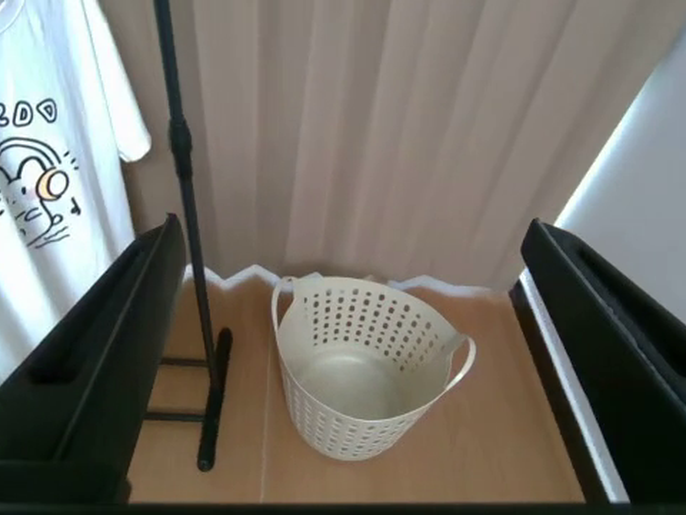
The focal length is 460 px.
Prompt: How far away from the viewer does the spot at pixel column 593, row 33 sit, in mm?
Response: Approximately 1001 mm.

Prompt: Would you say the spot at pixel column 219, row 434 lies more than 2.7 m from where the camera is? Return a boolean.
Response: False

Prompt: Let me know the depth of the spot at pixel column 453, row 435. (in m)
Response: Approximately 1.161 m.

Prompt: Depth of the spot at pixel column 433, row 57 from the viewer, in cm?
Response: Approximately 102.8 cm.

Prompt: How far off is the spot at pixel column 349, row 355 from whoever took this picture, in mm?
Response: Approximately 1326 mm.

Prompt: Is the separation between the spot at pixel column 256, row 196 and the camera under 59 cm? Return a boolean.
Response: False

